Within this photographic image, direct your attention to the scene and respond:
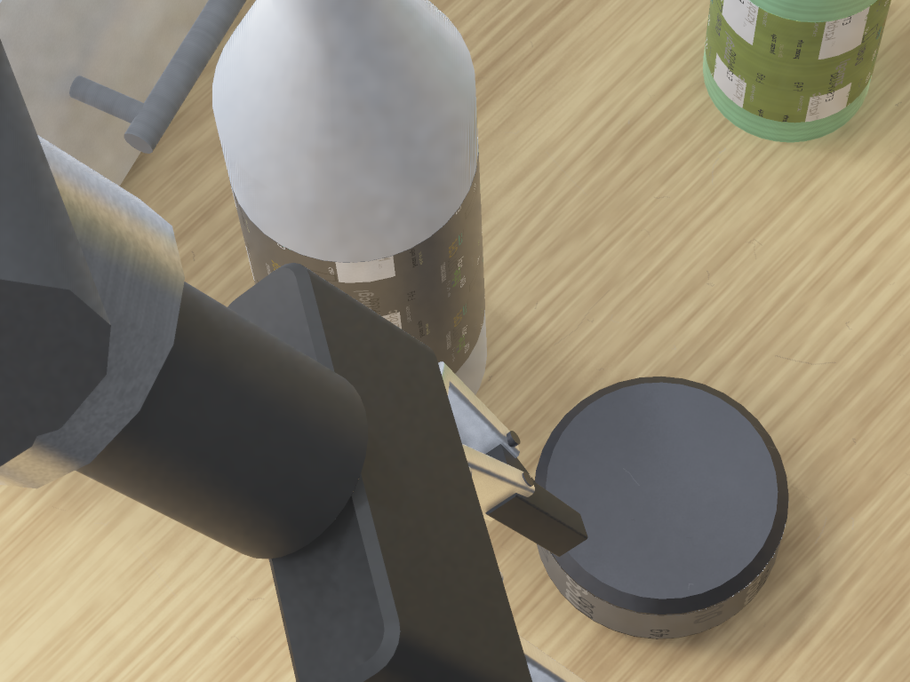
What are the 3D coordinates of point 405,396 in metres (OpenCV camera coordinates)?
(-0.013, 0.014, 0.613)

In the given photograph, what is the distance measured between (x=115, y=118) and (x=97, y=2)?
65 millimetres

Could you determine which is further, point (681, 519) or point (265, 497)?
point (681, 519)

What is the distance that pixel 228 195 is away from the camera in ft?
2.897

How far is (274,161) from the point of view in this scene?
66.5cm

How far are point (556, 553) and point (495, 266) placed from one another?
0.200 metres

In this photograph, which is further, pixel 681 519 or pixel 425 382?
pixel 681 519

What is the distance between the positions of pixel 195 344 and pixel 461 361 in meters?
0.291

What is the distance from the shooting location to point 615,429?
802 millimetres

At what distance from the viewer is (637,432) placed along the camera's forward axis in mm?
801

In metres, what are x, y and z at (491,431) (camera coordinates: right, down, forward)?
(0.010, 0.025, 0.671)

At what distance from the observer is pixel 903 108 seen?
2.919 ft

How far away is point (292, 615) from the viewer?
0.558m

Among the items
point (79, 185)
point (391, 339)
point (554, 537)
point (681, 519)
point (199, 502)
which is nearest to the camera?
point (79, 185)

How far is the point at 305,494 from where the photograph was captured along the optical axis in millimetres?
549

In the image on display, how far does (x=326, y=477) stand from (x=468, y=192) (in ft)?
0.593

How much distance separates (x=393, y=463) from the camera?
0.584m

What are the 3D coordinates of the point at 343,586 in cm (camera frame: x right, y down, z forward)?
(-2.6, 5.7, 55.2)

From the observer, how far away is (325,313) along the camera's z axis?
60.1cm

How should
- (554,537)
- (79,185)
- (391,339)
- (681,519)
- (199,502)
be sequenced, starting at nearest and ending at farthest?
(79,185)
(199,502)
(391,339)
(554,537)
(681,519)

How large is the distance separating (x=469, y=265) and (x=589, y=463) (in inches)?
3.47

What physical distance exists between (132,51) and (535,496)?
0.259 metres
